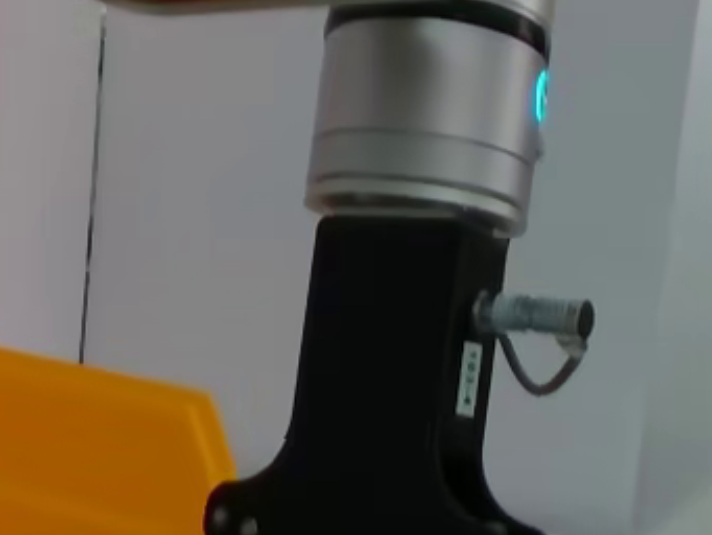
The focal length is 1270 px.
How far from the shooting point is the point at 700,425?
2328mm

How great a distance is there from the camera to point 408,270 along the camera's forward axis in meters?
0.264

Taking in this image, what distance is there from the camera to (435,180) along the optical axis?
0.260 meters

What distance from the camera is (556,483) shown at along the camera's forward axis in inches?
31.85

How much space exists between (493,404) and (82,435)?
1.142 ft

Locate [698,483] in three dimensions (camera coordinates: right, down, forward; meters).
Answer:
(0.637, 0.403, 2.339)

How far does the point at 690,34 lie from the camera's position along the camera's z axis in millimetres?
791

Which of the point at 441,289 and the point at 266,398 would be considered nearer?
the point at 441,289

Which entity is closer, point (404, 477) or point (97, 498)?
point (404, 477)

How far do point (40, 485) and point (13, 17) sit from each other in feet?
1.189

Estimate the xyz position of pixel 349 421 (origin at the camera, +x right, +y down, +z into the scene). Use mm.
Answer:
(-1, 32, 266)

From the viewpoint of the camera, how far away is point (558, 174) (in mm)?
811

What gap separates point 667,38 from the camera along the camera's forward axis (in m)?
0.795

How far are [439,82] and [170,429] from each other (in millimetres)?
291

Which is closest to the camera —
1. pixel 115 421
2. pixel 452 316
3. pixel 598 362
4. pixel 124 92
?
pixel 452 316

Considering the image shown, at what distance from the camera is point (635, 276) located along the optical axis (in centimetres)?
79.8

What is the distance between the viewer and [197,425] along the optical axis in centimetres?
51.1

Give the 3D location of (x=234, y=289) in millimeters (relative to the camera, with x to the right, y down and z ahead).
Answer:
(-83, 15, 878)

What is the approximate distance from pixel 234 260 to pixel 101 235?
4.05 inches

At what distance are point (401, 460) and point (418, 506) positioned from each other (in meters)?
0.010

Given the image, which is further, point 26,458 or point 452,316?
point 26,458

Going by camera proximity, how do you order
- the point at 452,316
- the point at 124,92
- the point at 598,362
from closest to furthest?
the point at 452,316 → the point at 598,362 → the point at 124,92

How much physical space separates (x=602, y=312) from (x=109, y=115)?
369mm
